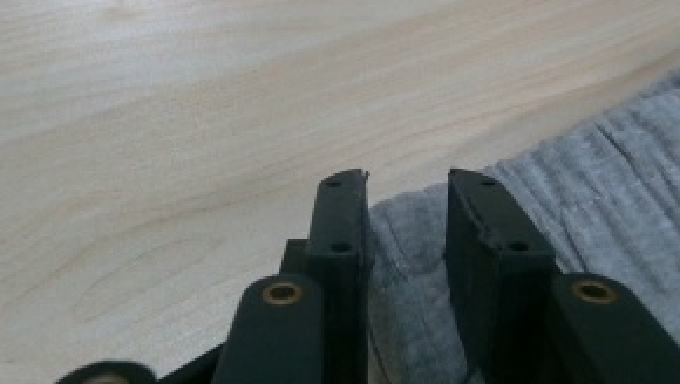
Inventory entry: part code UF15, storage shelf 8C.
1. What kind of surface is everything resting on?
It is resting on a light-colored, wood-look surface.
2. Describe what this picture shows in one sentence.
A black two-fingered gripper is positioned over the corner of a piece of gray, gathered fabric lying on a light wooden surface.
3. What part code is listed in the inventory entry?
The part code listed is UF15.
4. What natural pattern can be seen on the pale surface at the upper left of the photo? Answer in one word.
Woodgrain
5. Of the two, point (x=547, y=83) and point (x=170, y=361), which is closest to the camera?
point (x=170, y=361)
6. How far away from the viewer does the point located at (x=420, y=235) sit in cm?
11.2
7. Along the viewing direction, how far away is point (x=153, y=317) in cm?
12.3
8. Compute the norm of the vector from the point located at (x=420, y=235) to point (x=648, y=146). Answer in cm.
8.2
